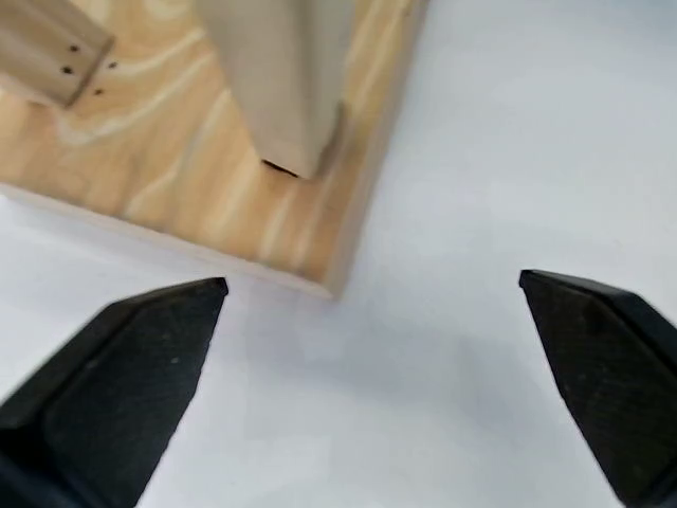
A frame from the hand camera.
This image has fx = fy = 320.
> How far do you reckon the point at (383, 389) is from the point at (76, 293)?
[1] 13.2 cm
[2] 9.0 cm
[1]
> How far do you reckon the point at (253, 230) is from the point at (349, 351)?
[1] 6.4 cm
[2] 10.5 cm
[1]
> How far do you reckon the point at (81, 266) is from the point at (406, 339)?
[1] 26.6 cm
[2] 96.7 cm
[3] 13.9 cm
[4] 50.7 cm
[3]
> Camera distance of the point at (406, 339)?
[1] 20.6 cm
[2] 13.1 cm
[2]
> What's the z-distance of the point at (253, 230) from the camera?
[1] 28.4 cm
[2] 60.7 cm
[3] 6.2 cm
[4] 13.3 cm
[4]
> What's the depth of the point at (349, 351) in this frame?
[1] 12.9 cm
[2] 6.2 cm
[1]
> I want to know how far the point at (383, 389) is from the camera.
[1] 12.5 cm
[2] 122.0 cm
[3] 26.7 cm
[4] 57.1 cm
[1]
> Say the depth of the point at (81, 266).
[1] 13.5 cm
[2] 8.4 cm
[3] 21.5 cm
[1]
